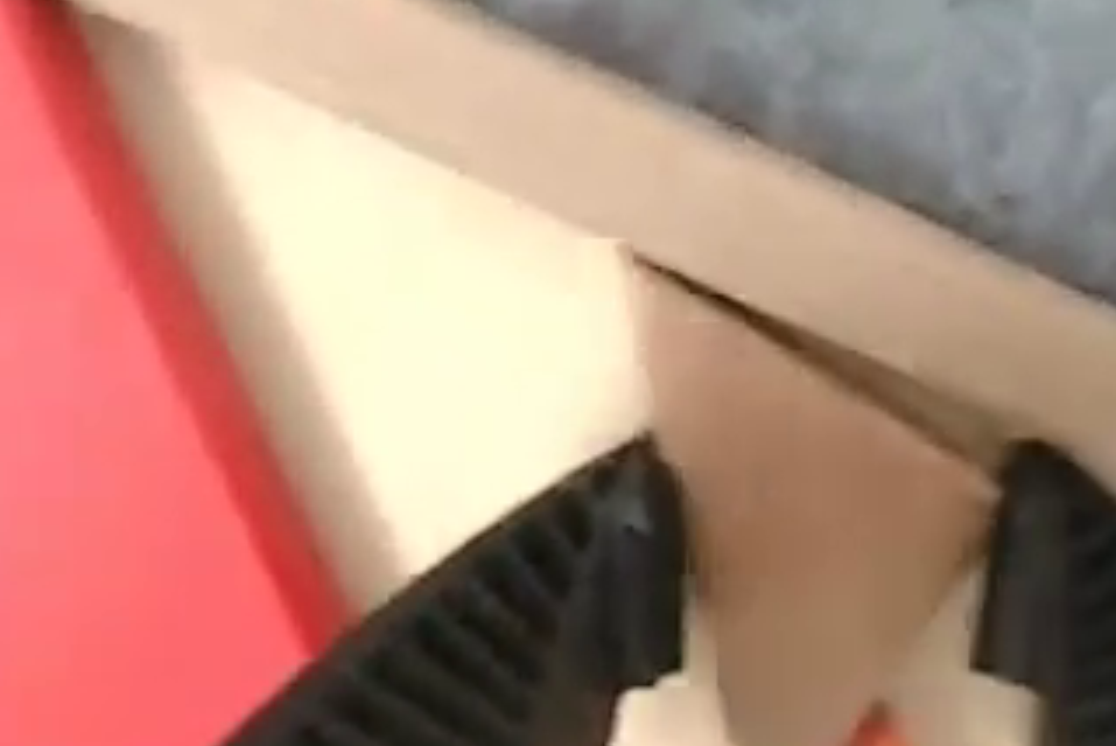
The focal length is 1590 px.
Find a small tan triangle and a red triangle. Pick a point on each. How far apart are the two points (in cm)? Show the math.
Small tan triangle: at (837, 520), depth ≈ 12.0 cm
Red triangle: at (43, 572), depth ≈ 11.3 cm
Difference across the image ≈ 5.7 cm
Depth difference = 12.0 - 11.3 = 0.7 cm
Total distance = sqrt(difference across the image^2 + depth difference^2) = sqrt(5.7^2 + 0.7^2) = 5.7 cm
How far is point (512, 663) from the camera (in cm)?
10.0
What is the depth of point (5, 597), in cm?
11.4
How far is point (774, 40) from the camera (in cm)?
11.8
